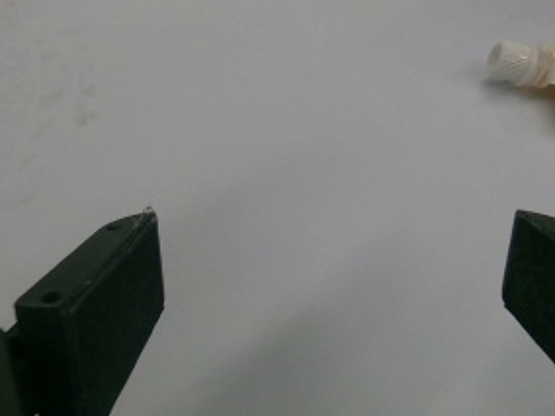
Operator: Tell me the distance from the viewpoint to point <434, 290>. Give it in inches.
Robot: Judging by eye, point <434, 290> is 6.0 inches from the camera.
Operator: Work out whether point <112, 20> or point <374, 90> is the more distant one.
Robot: Seen from the camera, of point <112, 20> and point <374, 90> the further one is point <112, 20>.
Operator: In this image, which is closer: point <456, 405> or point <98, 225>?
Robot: Point <456, 405> and point <98, 225> differ in depth, and the closer of them is point <456, 405>.
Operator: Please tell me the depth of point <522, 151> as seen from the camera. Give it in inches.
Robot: The z-distance from the camera to point <522, 151> is 7.5 inches.
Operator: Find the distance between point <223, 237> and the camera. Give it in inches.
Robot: Point <223, 237> appears at a camera distance of 6.8 inches.
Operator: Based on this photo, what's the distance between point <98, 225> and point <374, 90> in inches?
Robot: A straight line from point <98, 225> to point <374, 90> would be 5.9 inches long.
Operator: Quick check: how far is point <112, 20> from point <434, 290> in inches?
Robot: Taking depth into account, point <112, 20> and point <434, 290> are 10.3 inches apart.
